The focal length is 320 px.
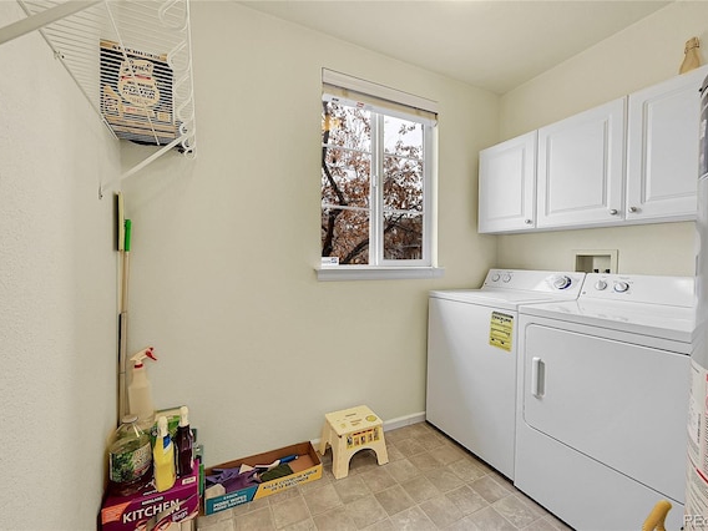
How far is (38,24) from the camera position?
43 centimetres

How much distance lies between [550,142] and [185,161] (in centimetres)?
206

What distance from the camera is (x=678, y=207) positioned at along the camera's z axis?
135 cm

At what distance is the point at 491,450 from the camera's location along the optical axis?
171cm

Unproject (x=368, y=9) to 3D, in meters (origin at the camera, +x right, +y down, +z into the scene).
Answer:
(0.08, -1.38, 1.70)

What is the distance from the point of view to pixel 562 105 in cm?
210

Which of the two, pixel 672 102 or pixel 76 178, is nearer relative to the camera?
pixel 76 178

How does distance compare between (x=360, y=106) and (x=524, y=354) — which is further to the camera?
(x=360, y=106)

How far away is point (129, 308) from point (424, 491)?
5.55 feet

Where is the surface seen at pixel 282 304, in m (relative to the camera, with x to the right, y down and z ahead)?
(-0.41, 0.23, 1.83)

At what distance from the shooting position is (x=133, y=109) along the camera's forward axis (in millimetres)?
1214

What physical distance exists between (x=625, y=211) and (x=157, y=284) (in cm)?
234

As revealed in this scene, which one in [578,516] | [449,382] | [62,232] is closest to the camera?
[62,232]

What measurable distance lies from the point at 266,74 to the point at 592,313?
6.69 feet

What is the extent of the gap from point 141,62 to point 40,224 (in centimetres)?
71

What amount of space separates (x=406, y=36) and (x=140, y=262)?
1936 millimetres

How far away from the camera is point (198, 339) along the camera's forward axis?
165cm

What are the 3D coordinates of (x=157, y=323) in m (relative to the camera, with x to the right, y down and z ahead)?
(-0.94, 0.28, 1.57)

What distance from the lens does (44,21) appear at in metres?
0.44

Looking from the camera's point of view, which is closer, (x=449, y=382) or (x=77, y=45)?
(x=77, y=45)

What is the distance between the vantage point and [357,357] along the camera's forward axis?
80.5 inches

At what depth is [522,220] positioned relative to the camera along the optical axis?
2049mm

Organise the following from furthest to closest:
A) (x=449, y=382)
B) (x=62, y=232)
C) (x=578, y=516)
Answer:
(x=449, y=382) > (x=578, y=516) > (x=62, y=232)
